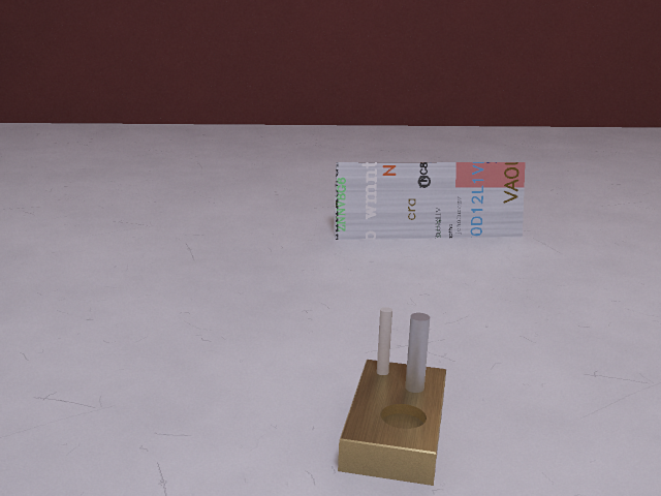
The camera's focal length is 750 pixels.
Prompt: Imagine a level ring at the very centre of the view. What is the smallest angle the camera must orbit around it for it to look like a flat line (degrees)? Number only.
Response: 19

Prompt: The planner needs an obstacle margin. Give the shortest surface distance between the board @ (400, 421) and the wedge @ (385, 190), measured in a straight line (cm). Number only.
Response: 20

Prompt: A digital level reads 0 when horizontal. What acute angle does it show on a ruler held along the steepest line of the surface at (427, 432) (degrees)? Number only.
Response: 0

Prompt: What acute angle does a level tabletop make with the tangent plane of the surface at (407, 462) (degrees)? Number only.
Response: 90

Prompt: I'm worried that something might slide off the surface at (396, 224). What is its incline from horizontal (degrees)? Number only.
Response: 78

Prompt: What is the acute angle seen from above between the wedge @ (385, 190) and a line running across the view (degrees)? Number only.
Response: 8

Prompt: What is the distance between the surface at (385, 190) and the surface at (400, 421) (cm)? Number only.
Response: 25

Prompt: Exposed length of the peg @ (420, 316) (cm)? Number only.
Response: 3

